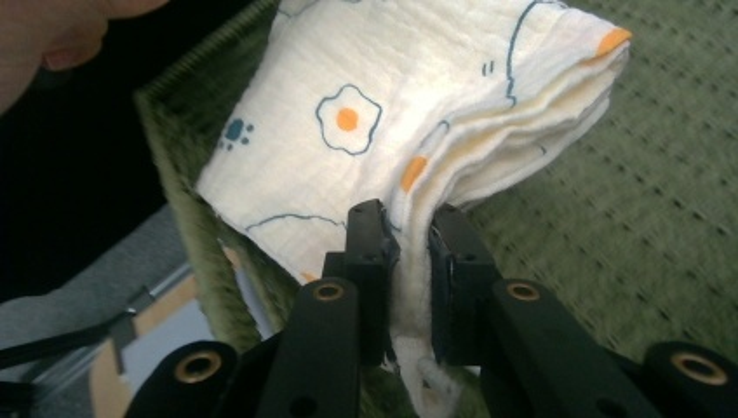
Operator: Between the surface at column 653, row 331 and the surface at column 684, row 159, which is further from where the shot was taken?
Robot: The surface at column 684, row 159
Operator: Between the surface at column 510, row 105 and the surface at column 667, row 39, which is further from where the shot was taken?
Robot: The surface at column 667, row 39
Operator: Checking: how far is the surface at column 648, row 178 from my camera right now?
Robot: 203 millimetres
